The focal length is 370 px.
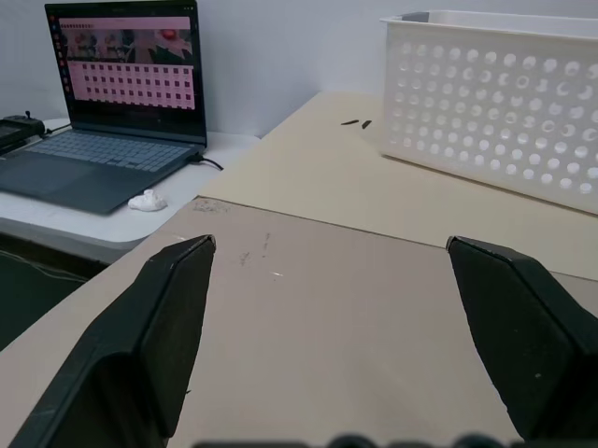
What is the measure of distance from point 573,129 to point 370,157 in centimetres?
18.5

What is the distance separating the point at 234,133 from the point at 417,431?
2.076 feet

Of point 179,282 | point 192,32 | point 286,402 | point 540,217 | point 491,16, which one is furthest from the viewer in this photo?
point 192,32

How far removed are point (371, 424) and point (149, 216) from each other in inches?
15.37

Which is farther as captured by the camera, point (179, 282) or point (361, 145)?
point (361, 145)

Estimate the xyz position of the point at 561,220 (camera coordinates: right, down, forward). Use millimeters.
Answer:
(222, -4, 308)

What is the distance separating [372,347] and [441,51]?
0.268 meters

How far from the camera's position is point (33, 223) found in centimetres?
46.9

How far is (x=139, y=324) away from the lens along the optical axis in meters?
0.063

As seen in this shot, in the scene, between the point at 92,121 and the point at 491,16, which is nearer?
the point at 491,16

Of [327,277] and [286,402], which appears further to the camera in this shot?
[327,277]

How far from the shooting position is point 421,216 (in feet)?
1.031

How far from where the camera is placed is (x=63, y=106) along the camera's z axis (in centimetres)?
78.7

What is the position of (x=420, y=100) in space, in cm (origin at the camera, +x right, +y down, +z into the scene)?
(11.7, -12.1, 35.5)

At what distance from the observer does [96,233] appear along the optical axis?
17.51 inches

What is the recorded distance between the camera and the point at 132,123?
670 mm

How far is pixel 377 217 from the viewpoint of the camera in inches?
12.29

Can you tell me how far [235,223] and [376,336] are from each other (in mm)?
154

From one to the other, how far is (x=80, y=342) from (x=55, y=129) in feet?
2.722

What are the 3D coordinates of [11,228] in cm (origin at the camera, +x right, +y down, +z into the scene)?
(-38.9, 0.4, 49.3)

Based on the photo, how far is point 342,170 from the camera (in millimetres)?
388

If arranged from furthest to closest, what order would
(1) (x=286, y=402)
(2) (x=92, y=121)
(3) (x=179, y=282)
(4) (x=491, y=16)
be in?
(2) (x=92, y=121) > (4) (x=491, y=16) > (1) (x=286, y=402) > (3) (x=179, y=282)

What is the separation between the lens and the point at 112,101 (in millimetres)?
675
